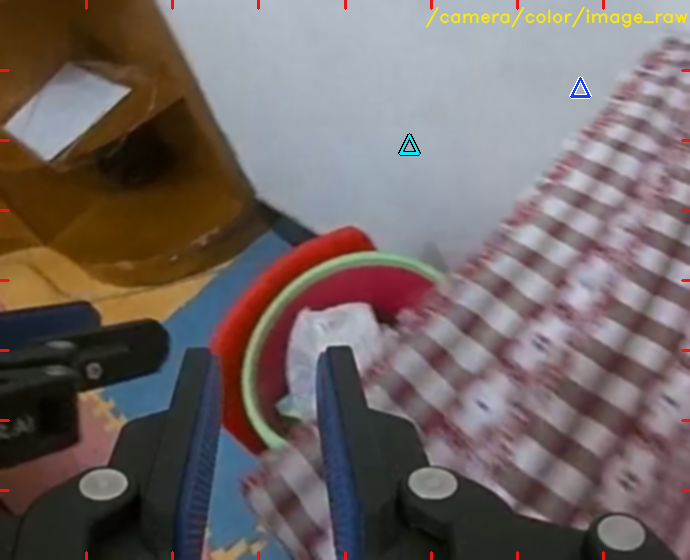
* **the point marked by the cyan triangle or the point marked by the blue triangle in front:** point marked by the blue triangle
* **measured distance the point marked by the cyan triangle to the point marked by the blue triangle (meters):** 0.292
